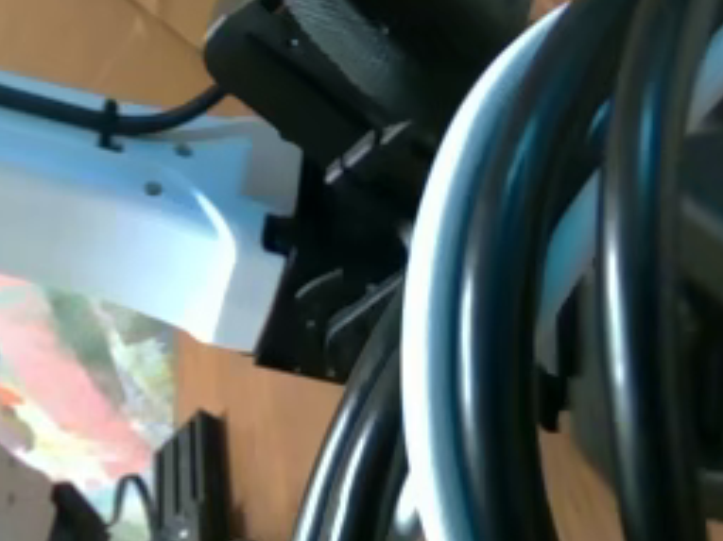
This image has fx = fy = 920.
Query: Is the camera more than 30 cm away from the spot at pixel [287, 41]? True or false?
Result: false
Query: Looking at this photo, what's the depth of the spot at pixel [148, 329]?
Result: It's 109.2 cm away.
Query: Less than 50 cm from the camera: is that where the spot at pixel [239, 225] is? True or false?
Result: true
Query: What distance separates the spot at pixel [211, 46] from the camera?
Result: The spot at pixel [211, 46] sits about 23.2 cm away.
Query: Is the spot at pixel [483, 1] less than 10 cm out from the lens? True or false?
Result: false
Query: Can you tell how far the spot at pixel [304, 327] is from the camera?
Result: Roughly 27.6 cm.
